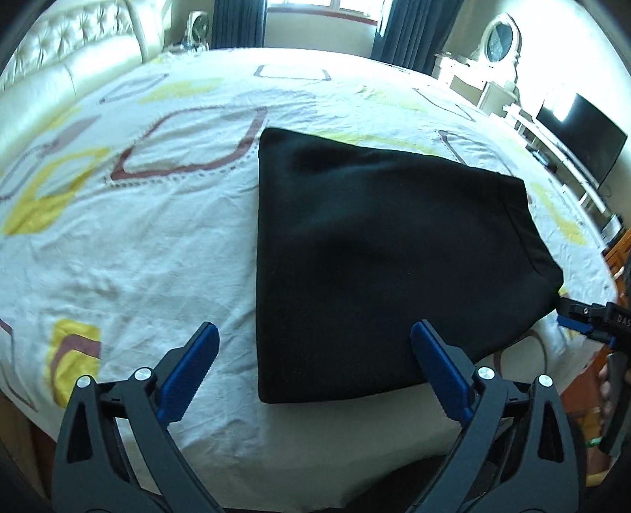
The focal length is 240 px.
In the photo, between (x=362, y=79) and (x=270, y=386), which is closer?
(x=270, y=386)

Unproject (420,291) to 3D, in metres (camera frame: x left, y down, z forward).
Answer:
(-0.066, 0.022, 0.140)

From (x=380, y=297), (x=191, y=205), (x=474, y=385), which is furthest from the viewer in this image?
(x=191, y=205)

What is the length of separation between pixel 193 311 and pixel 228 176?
0.16 metres

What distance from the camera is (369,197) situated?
0.611ft

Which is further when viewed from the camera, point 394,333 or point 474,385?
point 394,333

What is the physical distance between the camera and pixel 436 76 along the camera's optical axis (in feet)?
7.07

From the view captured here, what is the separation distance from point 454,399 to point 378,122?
464mm

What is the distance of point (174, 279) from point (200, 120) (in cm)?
30.8

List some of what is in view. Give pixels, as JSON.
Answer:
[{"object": "oval mirror", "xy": [499, 38]}]

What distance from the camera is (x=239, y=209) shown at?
0.717ft

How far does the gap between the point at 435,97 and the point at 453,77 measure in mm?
2050

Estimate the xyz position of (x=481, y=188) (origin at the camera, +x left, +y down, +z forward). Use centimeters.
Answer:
(-18.5, -7.4, 21.6)

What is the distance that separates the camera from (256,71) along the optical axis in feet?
1.89

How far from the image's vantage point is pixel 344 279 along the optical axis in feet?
0.46

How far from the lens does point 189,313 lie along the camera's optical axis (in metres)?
0.15

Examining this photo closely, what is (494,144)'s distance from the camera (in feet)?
1.79

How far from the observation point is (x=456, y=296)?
0.462ft
